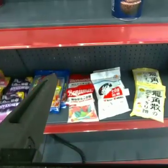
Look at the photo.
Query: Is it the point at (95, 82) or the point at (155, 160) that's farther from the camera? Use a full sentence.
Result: Of the point at (95, 82) and the point at (155, 160), the more distant from the viewpoint is the point at (155, 160).
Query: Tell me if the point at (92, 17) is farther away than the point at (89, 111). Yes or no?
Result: No
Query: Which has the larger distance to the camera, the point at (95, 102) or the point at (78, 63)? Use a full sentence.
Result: Of the pair the point at (95, 102) and the point at (78, 63), the one farther out is the point at (78, 63).
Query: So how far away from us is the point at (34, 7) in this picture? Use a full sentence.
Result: Along the camera's viewing axis, the point at (34, 7) is 40.4 cm out.
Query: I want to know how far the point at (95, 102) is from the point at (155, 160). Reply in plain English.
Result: Straight-line distance, the point at (95, 102) to the point at (155, 160): 54.7 cm.
